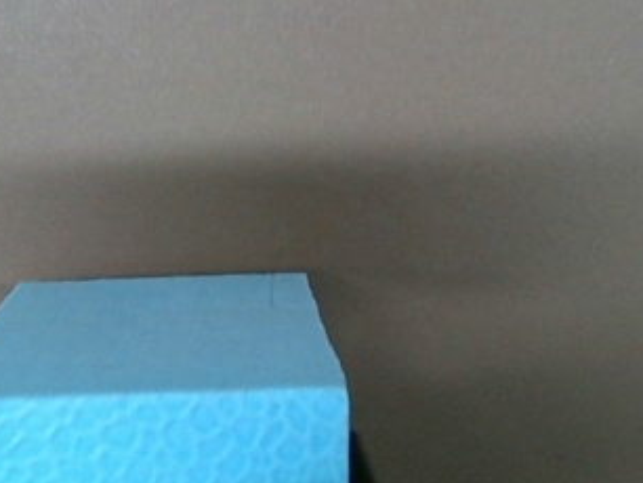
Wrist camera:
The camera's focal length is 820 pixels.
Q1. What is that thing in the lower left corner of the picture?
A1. A blue box or block

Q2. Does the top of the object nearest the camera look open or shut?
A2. Shut and flat

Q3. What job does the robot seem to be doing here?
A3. It isn't clear from this view, though the camera may be close to something it is meant to handle.

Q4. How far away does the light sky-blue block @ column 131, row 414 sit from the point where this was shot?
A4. 4.5 in

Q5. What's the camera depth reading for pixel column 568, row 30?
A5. 7.0 in

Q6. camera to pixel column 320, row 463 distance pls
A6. 4.7 in

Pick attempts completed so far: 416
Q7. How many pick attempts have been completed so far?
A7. So far, 416 pick attempts have been completed.

